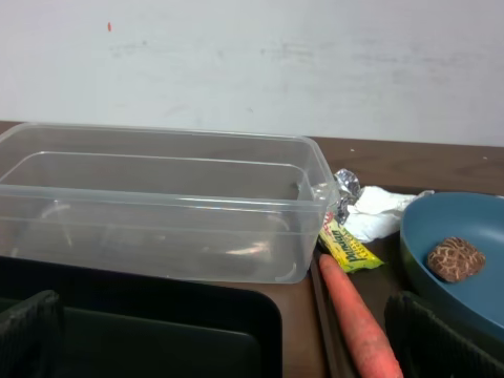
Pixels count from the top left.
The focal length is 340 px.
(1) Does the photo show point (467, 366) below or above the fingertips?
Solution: Below.
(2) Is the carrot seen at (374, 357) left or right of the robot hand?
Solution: Right.
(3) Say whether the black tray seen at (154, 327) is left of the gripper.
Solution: Yes.
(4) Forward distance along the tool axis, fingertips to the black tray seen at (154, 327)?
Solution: 124 mm.
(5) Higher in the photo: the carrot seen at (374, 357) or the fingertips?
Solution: The fingertips.
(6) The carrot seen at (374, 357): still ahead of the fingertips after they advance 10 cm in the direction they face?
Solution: No.
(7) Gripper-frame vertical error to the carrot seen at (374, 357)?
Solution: 131 mm down.
